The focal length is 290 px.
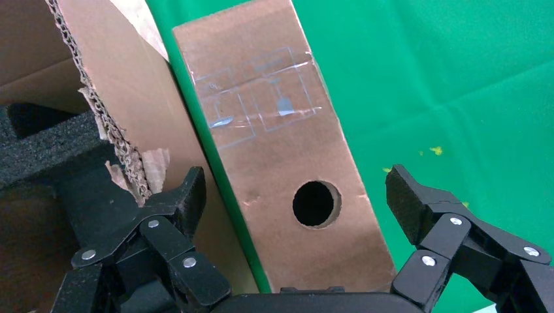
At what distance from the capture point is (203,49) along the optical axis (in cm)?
13.9

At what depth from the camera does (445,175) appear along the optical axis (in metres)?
0.371

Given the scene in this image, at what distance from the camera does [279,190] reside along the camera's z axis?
138mm

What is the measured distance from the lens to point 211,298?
0.245 ft

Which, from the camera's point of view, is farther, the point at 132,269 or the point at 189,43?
the point at 189,43

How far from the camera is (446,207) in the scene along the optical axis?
115 millimetres

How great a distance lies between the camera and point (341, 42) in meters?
0.355

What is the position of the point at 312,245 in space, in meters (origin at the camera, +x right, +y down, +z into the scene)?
(0.017, 0.042, 0.138)

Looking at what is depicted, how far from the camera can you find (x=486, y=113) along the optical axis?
0.367m

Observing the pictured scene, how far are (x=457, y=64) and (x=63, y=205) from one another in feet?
1.854

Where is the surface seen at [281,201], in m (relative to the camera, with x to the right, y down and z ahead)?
(0.002, 0.020, 0.138)

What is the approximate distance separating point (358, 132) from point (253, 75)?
253 mm

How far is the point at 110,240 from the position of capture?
9.9 centimetres

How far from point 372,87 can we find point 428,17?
0.372ft

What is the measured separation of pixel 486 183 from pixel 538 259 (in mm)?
344

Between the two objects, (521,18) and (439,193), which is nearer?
(439,193)

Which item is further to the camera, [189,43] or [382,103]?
[382,103]

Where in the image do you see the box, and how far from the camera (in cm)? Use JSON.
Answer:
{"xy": [261, 117], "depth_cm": 13.9}
